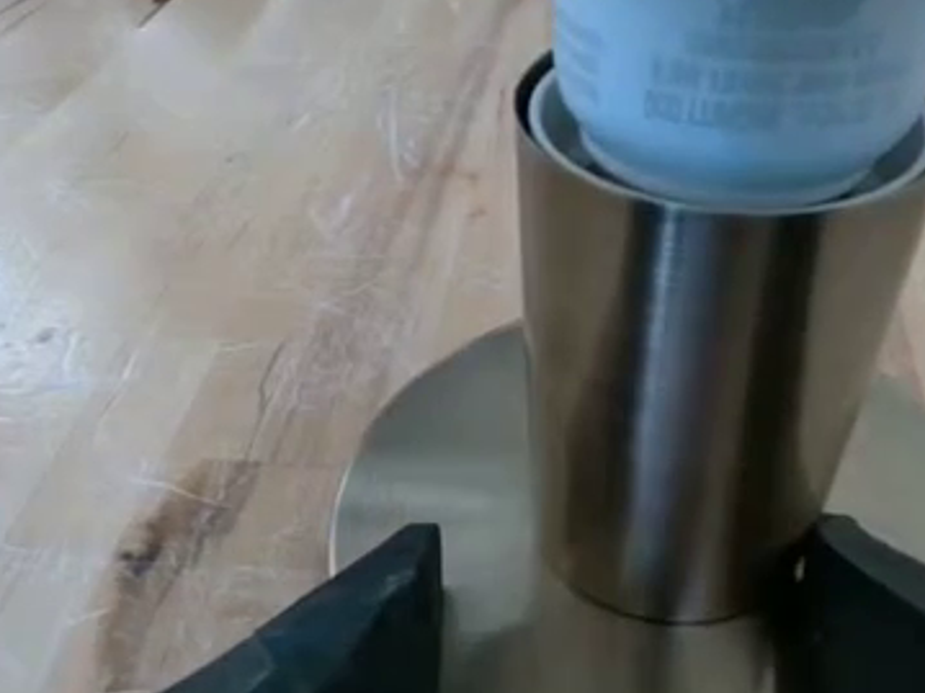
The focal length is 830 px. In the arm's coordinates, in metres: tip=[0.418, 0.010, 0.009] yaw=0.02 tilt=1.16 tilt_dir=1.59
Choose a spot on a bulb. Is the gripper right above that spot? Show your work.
Bulb: pixel (743, 70)
Spot straight below the gripper: (616, 573)
Error right in the image ≈ 0.003 m
Error up in the image ≈ -0.006 m (measured parallel to the ground, though from here the point appears above the landing spot)
Image right, in the arm's axes = (cos(yaw), sin(yaw)) = (cos(0.02), sin(0.02)) = (1.000, 0.020)
Image up, in the arm's axes = (-sin(yaw), cos(yaw)) = (-0.020, 1.000)
Move = error right × image right + error up × image up = 0.003 × (1.000, 0.020) + (-0.006) × (-0.020, 1.000) = (0.003, -0.006) m
Goal = tip + move = (0.418, 0.010) + (0.003, -0.006) = (0.421, 0.004) m
Distance to move = √(0.003² + (-0.006)²) = 0.007 m
Lined up (within 0.02 m)? 0.007 < 0.02, so yes
